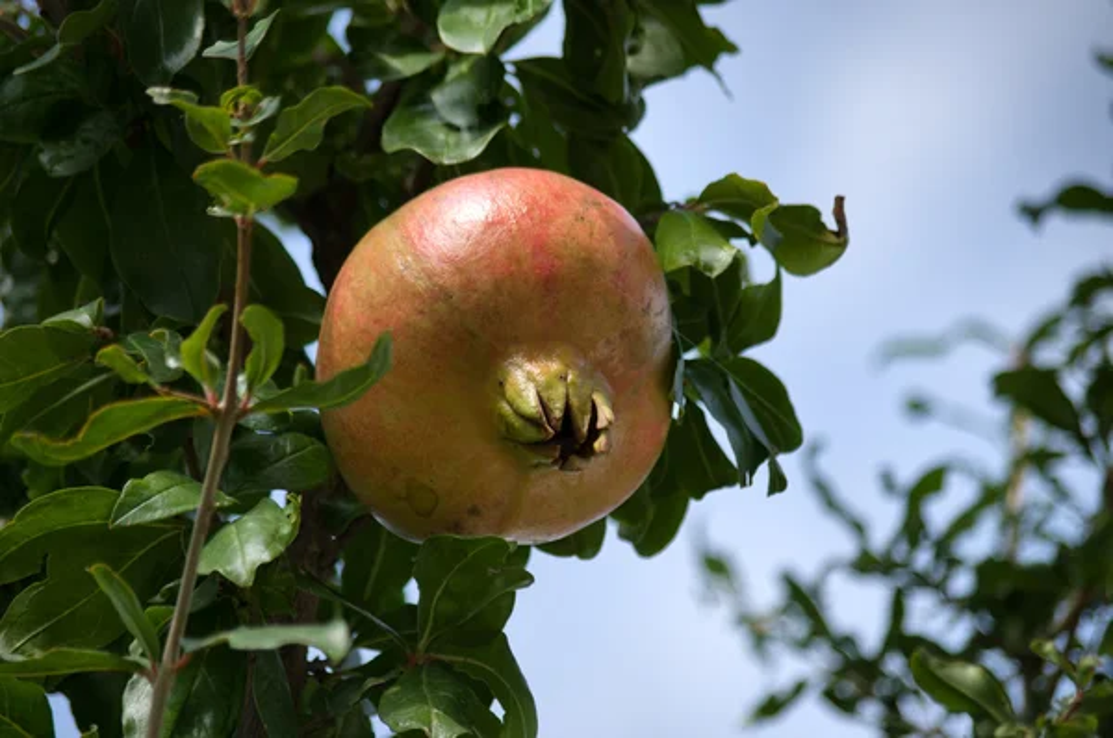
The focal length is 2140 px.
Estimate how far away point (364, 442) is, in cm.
52.7
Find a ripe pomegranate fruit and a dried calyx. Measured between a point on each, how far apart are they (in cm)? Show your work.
Ripe pomegranate fruit: at (499, 358), depth ≈ 51.8 cm
Dried calyx: at (555, 410), depth ≈ 51.1 cm
Gap across the image ≈ 1.8 cm
Depth gap = 51.8 - 51.1 = 0.7 cm
Distance = √(gap across the image² + depth gap²) = √(1.8² + 0.7²) = 1.9 cm
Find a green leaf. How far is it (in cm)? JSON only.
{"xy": [106, 429], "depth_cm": 47.6}
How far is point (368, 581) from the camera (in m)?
0.619
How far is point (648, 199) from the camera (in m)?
0.663
